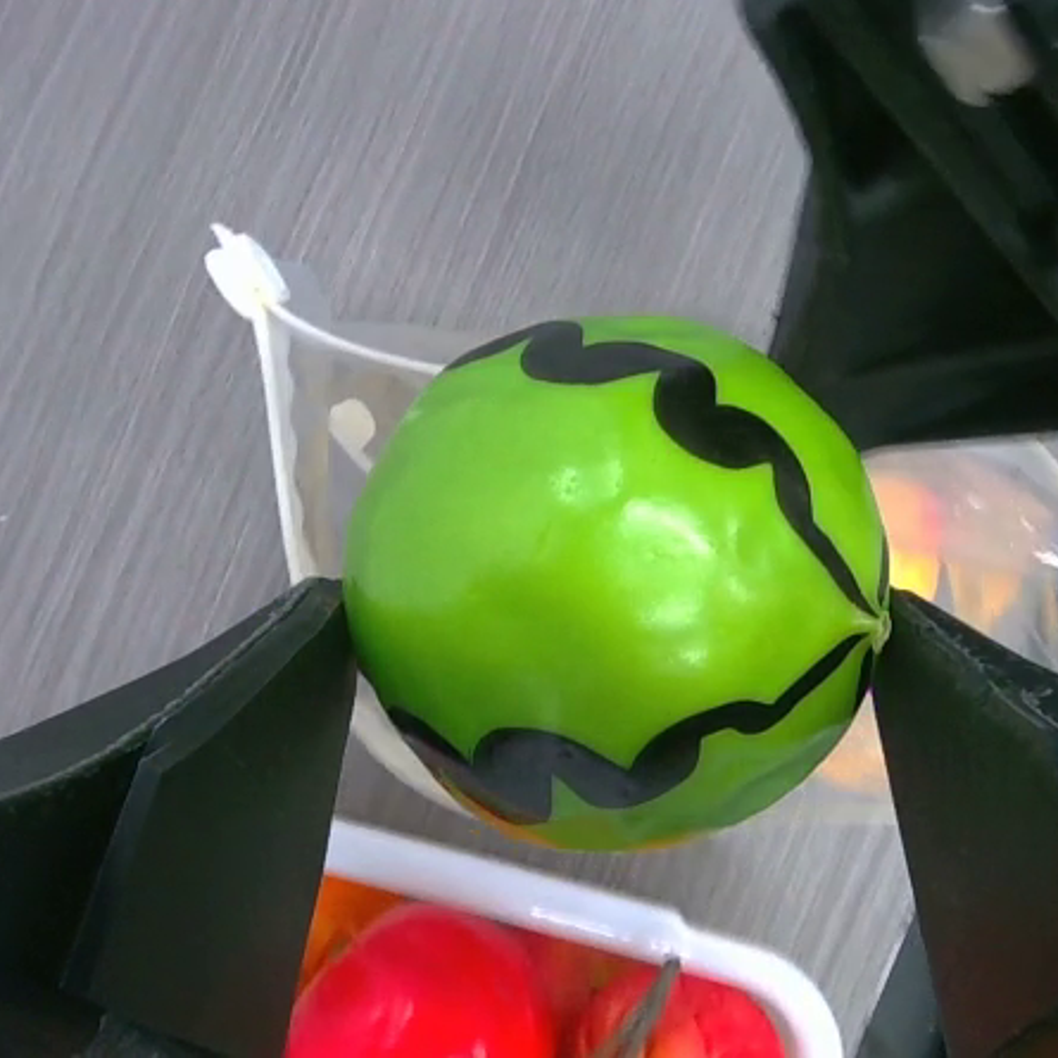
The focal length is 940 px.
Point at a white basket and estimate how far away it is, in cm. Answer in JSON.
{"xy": [419, 868], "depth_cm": 29.9}
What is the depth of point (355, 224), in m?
0.418
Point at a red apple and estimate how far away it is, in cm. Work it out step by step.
Position in the image: (433, 985)
Opposite edges: (315, 980), (536, 980)
Size in the image = 536 - 315 = 221 px
Actual size: about 6.5 cm
Distance from the camera = focal length * actual size / size in the image = 940 * 6.5 / 221 = 27.6 cm
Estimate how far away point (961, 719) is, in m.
0.108
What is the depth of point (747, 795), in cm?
12.4
